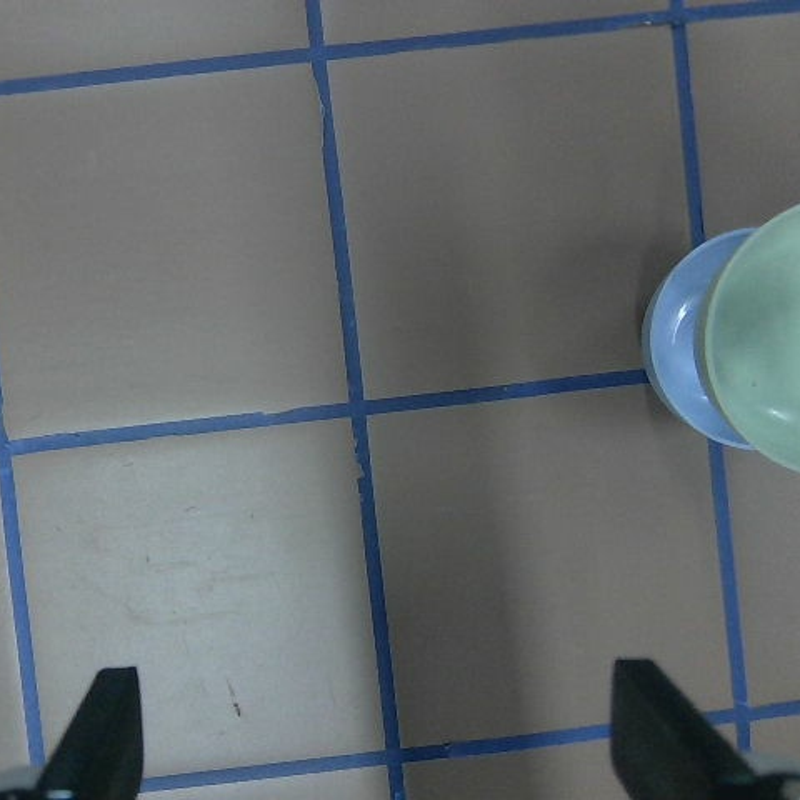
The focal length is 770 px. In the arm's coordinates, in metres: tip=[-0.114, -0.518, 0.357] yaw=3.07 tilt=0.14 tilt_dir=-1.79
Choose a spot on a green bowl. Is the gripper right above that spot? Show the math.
Green bowl: pixel (767, 354)
Where the gripper would land: (324, 501)
Error right in the picture ≈ 0.277 m
Error up in the picture ≈ 0.089 m
Picture right, in the arm's axes = (cos(yaw), sin(yaw)) = (cos(3.07), sin(3.07)) = (-0.997, 0.072)
Picture up, in the arm's axes = (-sin(yaw), cos(yaw)) = (-0.072, -0.997)
Move = error right · picture right + error up · picture up = 0.277 · (-0.997, 0.072) + 0.089 · (-0.072, -0.997) = (-0.283, -0.069) m
Target = tip + move = (-0.114, -0.518) + (-0.283, -0.069) = (-0.397, -0.587) m
Length of the move = √((-0.283)² + (-0.069)²) = 0.291 m
Lined up (within 0.02 m)? 0.291 ≥ 0.02, so no
